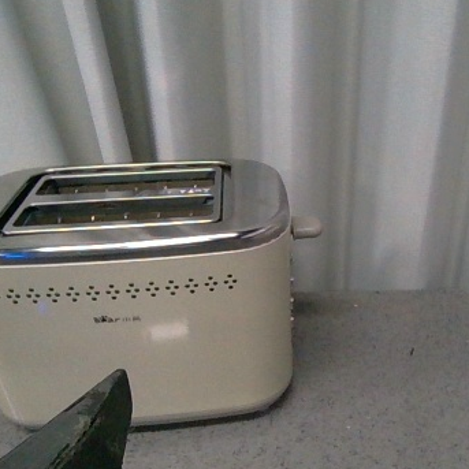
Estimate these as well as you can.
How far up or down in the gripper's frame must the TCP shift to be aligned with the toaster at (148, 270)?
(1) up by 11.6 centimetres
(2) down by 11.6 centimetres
(2) down by 11.6 centimetres
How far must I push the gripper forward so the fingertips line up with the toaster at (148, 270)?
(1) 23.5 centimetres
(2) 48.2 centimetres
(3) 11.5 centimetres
(1) 23.5 centimetres
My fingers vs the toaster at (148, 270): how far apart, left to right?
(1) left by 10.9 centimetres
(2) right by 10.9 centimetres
(1) left by 10.9 centimetres
